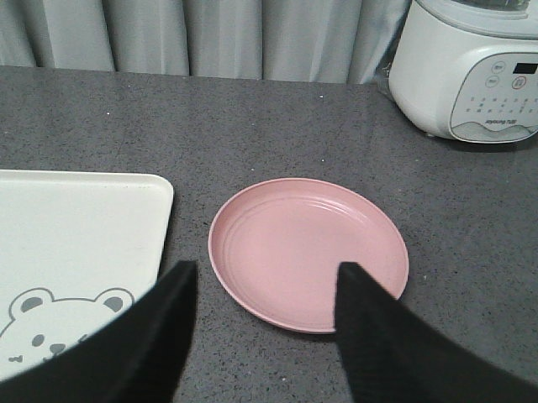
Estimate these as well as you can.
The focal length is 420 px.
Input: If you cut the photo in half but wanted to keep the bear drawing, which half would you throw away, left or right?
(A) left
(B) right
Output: B
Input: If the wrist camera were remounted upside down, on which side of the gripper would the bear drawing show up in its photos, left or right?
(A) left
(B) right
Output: B
